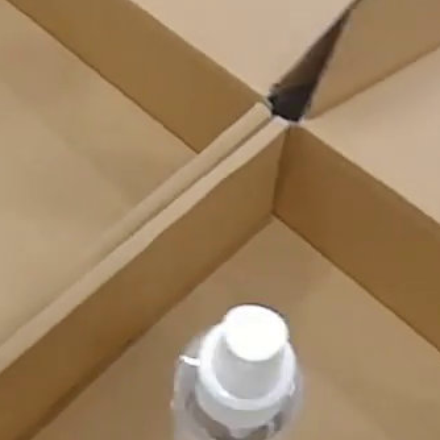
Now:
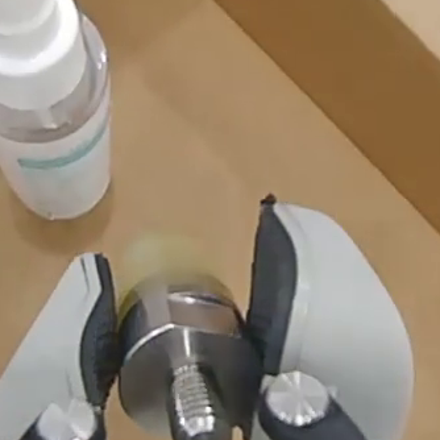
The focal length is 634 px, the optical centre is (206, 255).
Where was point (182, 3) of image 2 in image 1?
[311, 273]
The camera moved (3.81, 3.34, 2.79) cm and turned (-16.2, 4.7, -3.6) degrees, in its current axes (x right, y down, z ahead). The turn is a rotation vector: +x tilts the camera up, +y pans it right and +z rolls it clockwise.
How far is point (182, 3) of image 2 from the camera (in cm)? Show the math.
Same point in image 1: (311, 273)
Lens distortion: small
Without the rotation = (311, 273) rotated by (16.2, -4.7, 3.6) degrees = (265, 96)
Parallax in y = 96 - 3 = 93 px
Pixels from centre = 96 - 255 = -159 px
Depth = (focal length * move down - pixels from centre * move ahead) / parallax = (634 * 3.34 - (-159) * 2.79) / 93 = (2117.56 - (-443.61)) / 93 = 2561.17 / 93 = 27.5 cm
